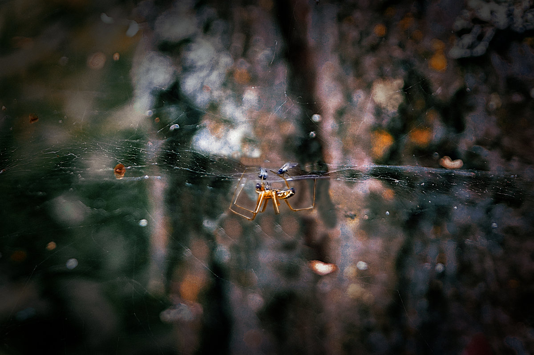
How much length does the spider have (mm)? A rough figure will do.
13
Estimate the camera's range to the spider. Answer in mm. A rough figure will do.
56
